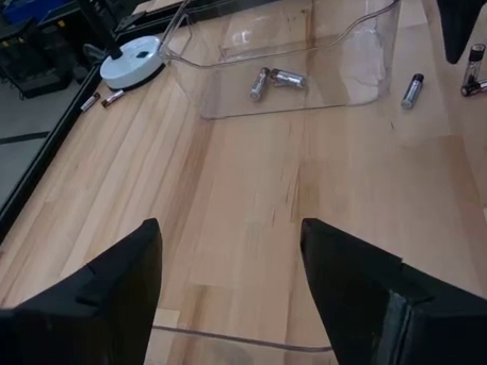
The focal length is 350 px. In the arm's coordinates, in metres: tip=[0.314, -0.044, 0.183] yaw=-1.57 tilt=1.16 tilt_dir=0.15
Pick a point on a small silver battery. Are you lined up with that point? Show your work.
Small silver battery: at (286, 79)
Spot straight below the gripper: below the picture
Gap right in the picture ≈ 0.051 m
Gap up in the picture ≈ 0.273 m
Picture right, in the arm's axes = (cos(yaw), sin(yaw)) = (cos(-1.57), sin(-1.57)) = (0.001, -1.000)
Picture up, in the arm's axes = (-sin(yaw), cos(yaw)) = (1.000, 0.001)
Move = gap right * picture right + gap up * picture up = 0.051 * (0.001, -1.000) + 0.273 * (1.000, 0.001) = (0.273, -0.051) m
New position = tip + move = (0.314, -0.044) + (0.273, -0.051) = (0.587, -0.095) m
Length of the move = sqrt(0.273^2 + (-0.051)^2) = 0.278 m
Lined up (within 0.02 m)? 0.278 >= 0.02, so no
